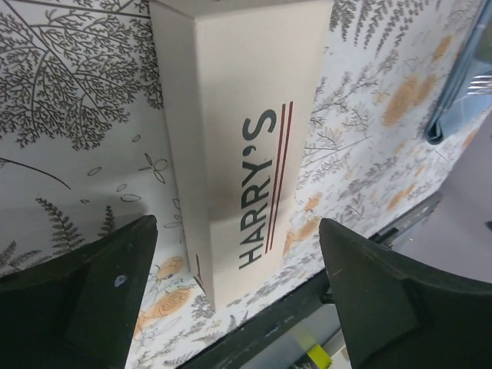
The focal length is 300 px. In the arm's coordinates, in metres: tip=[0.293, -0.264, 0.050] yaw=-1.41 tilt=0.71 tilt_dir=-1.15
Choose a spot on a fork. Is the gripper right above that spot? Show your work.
Fork: at (477, 88)
Going straight down, the gripper lands at: (237, 223)
Error right in the picture ≈ 0.386 m
Error up in the picture ≈ -0.034 m (measured in the arm's xy plane; from this camera angle, the point appears above the landing spot)
Picture right, in the arm's axes = (cos(yaw), sin(yaw)) = (cos(-1.41), sin(-1.41)) = (0.160, -0.987)
Picture up, in the arm's axes = (-sin(yaw), cos(yaw)) = (0.987, 0.160)
Move = error right * picture right + error up * picture up = 0.386 * (0.160, -0.987) + (-0.034) * (0.987, 0.160) = (0.028, -0.386) m
Target = tip + move = (0.293, -0.264) + (0.028, -0.386) = (0.321, -0.650) m
Length of the move = sqrt(0.028^2 + (-0.386)^2) = 0.387 m
Lined up (within 0.02 m)? 0.387 >= 0.02, so no
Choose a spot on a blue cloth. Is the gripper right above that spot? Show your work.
Blue cloth: at (458, 108)
Going straight down, the gripper lands at: (237, 223)
Error right in the picture ≈ 0.345 m
Error up in the picture ≈ -0.048 m (measured in the arm's xy plane; from this camera angle, the point appears above the landing spot)
Picture right, in the arm's axes = (cos(yaw), sin(yaw)) = (cos(-1.41), sin(-1.41)) = (0.160, -0.987)
Picture up, in the arm's axes = (-sin(yaw), cos(yaw)) = (0.987, 0.160)
Move = error right * picture right + error up * picture up = 0.345 * (0.160, -0.987) + (-0.048) * (0.987, 0.160) = (0.008, -0.348) m
Target = tip + move = (0.293, -0.264) + (0.008, -0.348) = (0.301, -0.612) m
Length of the move = sqrt(0.008^2 + (-0.348)^2) = 0.348 m
Lined up (within 0.02 m)? 0.348 >= 0.02, so no
